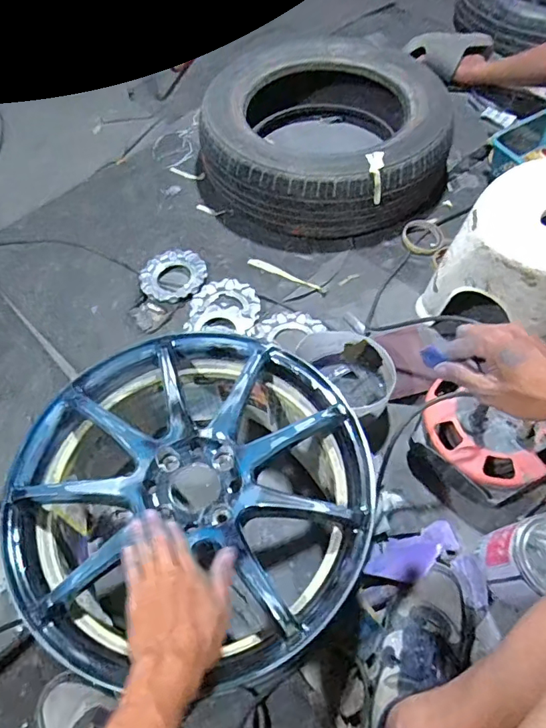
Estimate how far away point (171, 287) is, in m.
1.037
